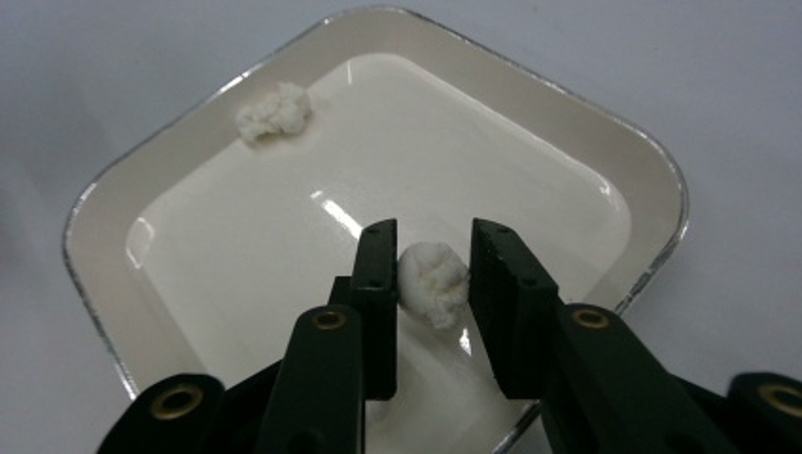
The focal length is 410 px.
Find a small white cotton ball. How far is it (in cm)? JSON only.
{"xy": [432, 269], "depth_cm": 9.3}
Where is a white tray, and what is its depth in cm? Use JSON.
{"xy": [447, 140], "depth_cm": 14.9}
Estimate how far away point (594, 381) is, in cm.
5.5
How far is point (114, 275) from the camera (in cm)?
13.4
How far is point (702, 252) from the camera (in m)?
0.12
